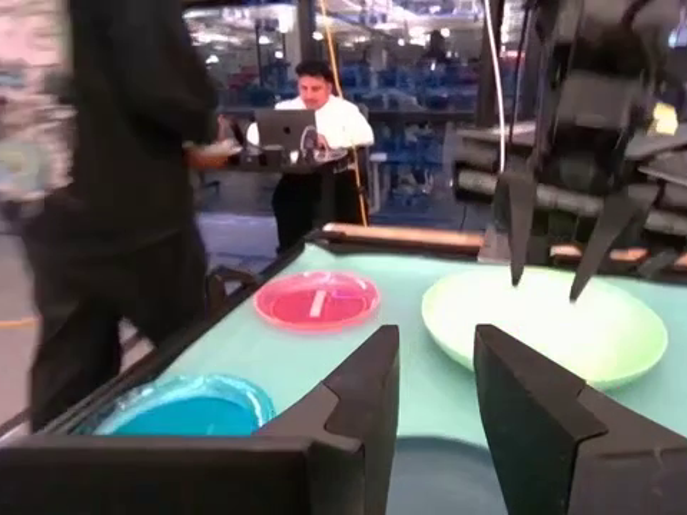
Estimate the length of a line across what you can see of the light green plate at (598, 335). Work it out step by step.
Actual span ≈ 24.8 cm
Edges: (423, 304), (666, 344)
Apparent span = √((666 - 423)² + (344 - 304)²) = 246 px
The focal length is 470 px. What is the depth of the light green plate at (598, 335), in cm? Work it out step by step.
Distance from the camera = focal length · actual span / apparent span = 470 · 24.8 / 246 = 47.4 cm
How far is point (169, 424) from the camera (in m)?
0.385
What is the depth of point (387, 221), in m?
3.233
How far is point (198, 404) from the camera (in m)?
0.405
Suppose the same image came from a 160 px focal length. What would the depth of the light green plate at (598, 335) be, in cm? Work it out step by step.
Distance from the camera = focal length · actual span / apparent span = 160 · 24.8 / 246 = 16.1 cm
